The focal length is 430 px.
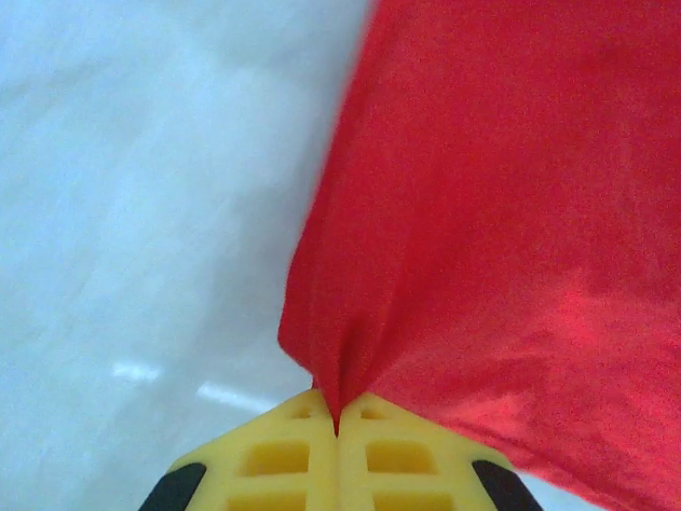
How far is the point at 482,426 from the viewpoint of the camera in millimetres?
211

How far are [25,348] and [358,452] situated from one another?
0.620 ft

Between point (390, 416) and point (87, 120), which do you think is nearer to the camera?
point (390, 416)

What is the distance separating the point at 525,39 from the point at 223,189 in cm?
15.3

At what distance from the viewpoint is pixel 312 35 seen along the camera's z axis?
19.4 centimetres

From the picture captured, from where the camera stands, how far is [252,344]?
0.670ft

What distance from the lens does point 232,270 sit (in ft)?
0.653

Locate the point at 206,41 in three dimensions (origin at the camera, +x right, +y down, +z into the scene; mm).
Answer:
(-60, -96, 187)

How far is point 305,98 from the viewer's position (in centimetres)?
19.7

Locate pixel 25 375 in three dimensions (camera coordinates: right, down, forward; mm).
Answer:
(-143, 55, 188)

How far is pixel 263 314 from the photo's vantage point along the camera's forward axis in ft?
0.669

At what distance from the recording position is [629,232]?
202mm

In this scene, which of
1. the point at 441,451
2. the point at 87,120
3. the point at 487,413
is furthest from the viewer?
the point at 487,413

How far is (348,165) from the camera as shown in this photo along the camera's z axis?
0.188m

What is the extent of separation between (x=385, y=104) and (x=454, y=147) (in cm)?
3.7

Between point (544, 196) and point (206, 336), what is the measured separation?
0.565ft

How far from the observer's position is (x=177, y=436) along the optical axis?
7.97 inches

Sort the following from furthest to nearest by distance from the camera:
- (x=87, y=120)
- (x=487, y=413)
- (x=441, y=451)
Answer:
(x=487, y=413) > (x=87, y=120) > (x=441, y=451)

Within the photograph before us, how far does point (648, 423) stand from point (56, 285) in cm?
29.8

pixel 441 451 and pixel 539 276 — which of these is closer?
pixel 441 451

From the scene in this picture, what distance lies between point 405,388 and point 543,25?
0.583 feet

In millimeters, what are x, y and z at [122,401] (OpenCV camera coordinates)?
(-103, 69, 196)
